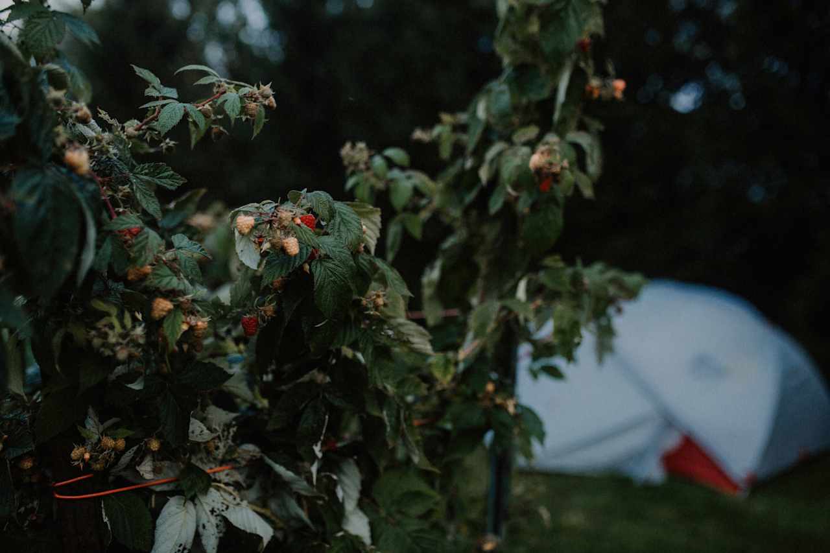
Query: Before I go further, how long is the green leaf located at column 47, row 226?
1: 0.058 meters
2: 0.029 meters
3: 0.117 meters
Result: 3
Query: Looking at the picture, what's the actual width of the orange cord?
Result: 0.004 meters
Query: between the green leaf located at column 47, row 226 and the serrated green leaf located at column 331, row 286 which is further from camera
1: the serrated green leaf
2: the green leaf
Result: 1
